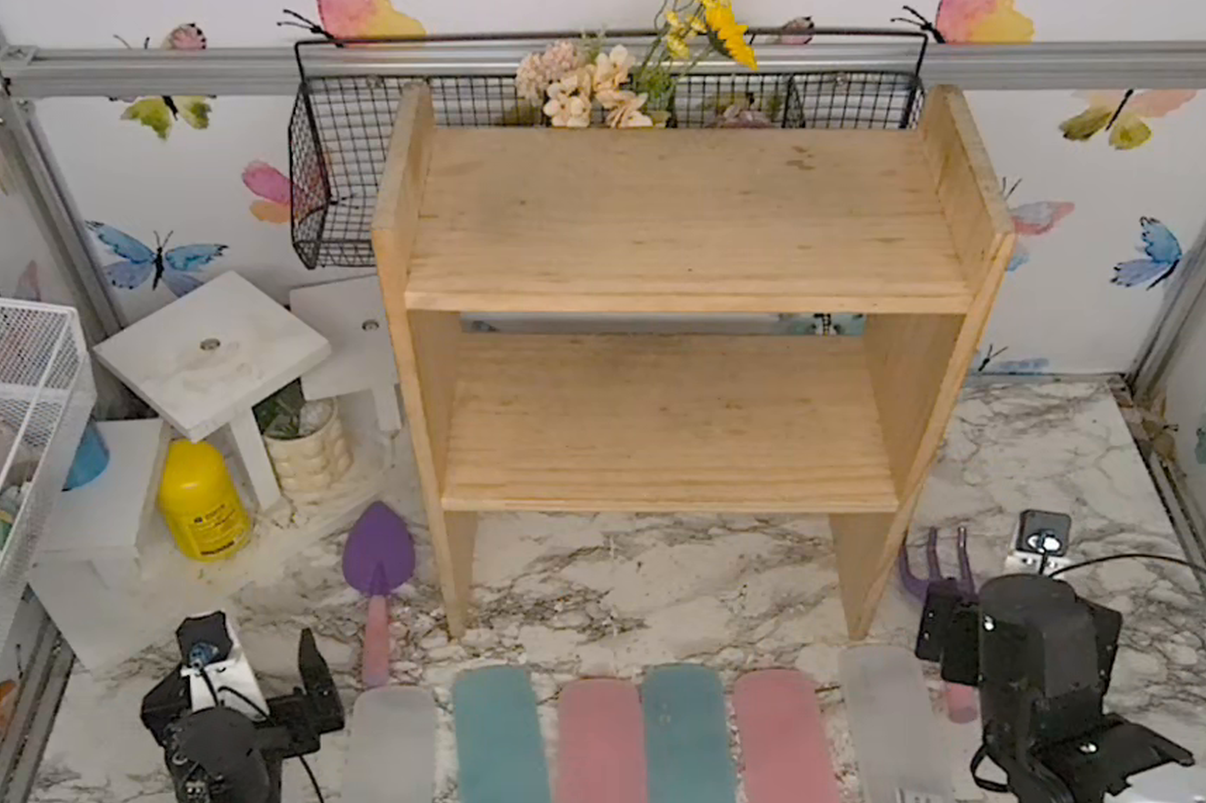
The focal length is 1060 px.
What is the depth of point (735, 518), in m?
1.115
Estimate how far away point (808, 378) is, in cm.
96.5
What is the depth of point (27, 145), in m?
1.002
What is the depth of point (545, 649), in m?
1.019
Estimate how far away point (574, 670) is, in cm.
100.3
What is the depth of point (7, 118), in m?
0.973
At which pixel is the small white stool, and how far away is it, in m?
(207, 360), 0.942 m
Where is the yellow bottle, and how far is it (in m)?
(201, 502), 0.994 m
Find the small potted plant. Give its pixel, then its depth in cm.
(306, 439), 106.5 cm
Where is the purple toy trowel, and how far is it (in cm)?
(379, 547), 109.4 cm
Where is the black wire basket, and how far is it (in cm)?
(334, 138), 98.7 cm
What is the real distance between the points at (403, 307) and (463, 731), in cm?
43.2
